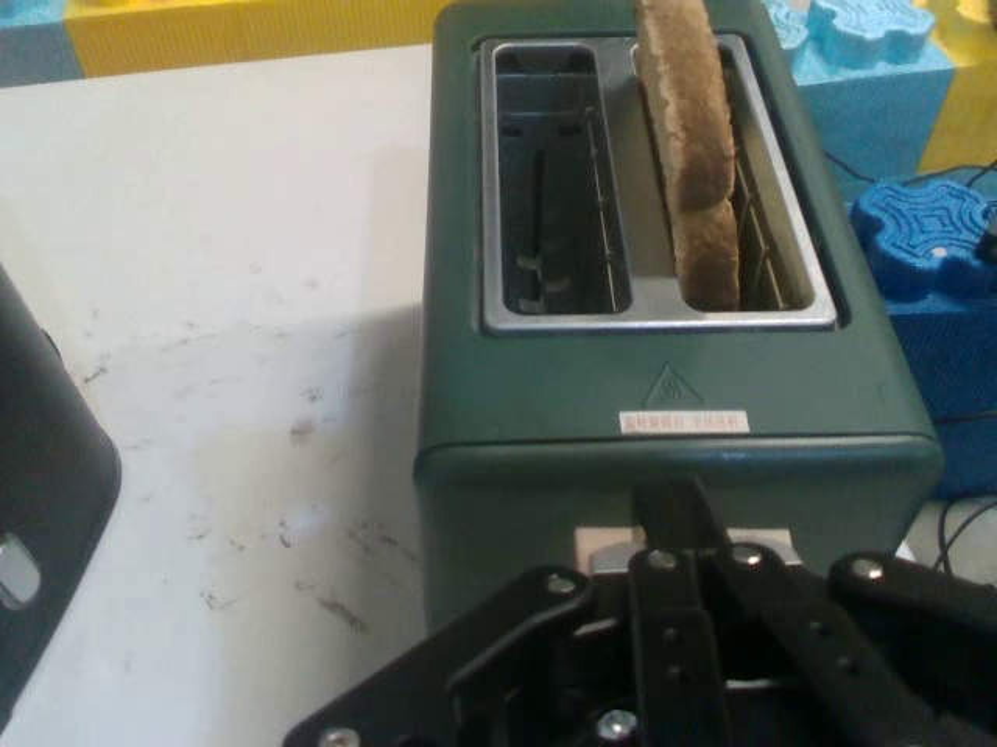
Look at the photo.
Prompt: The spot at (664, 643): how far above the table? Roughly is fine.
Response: 230mm

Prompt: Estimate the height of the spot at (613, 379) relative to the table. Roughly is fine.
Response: 160mm

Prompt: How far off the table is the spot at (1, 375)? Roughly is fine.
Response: 98mm

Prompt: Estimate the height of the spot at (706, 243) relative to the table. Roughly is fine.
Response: 172mm

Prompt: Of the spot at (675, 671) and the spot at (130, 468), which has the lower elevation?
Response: the spot at (130, 468)

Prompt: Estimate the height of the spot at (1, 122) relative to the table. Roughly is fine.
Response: 0mm

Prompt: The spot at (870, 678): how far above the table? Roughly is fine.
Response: 237mm

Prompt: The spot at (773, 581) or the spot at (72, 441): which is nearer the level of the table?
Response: the spot at (72, 441)

